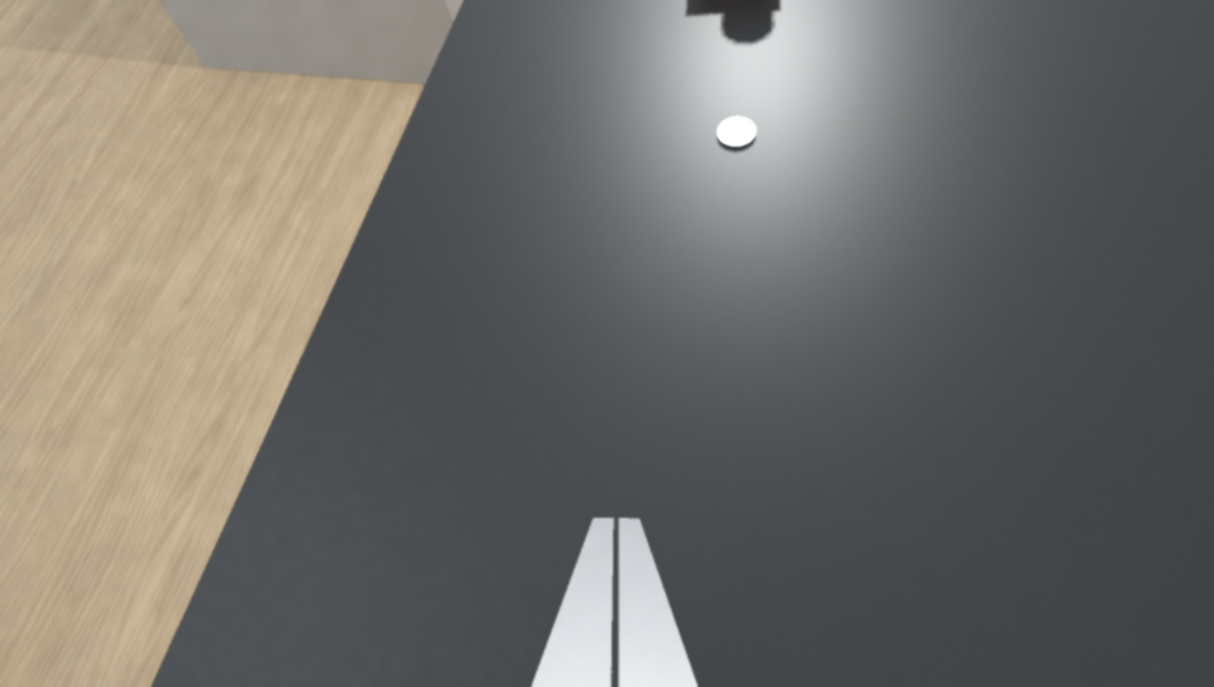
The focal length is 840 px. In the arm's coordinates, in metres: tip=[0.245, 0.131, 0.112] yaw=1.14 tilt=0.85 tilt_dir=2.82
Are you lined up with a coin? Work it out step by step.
Coin: pixel (736, 132)
Spot straight below the gripper: (679, 684)
Offset right in the picture ≈ 0.033 m
Offset up in the picture ≈ 0.241 m
Picture right, in the arm's axes = (cos(yaw), sin(yaw)) = (cos(1.14), sin(1.14)) = (0.418, 0.909)
Picture up, in the arm's axes = (-sin(yaw), cos(yaw)) = (-0.909, 0.418)
Move = offset right · picture right + offset up · picture up = 0.033 · (0.418, 0.909) + 0.241 · (-0.909, 0.418) = (-0.205, 0.131) m
Target = tip + move = (0.245, 0.131) + (-0.205, 0.131) = (0.040, 0.262) m
Length of the move = √((-0.205)² + 0.131²) = 0.243 m
Lined up (within 0.02 m)? 0.243 ≥ 0.02, so no
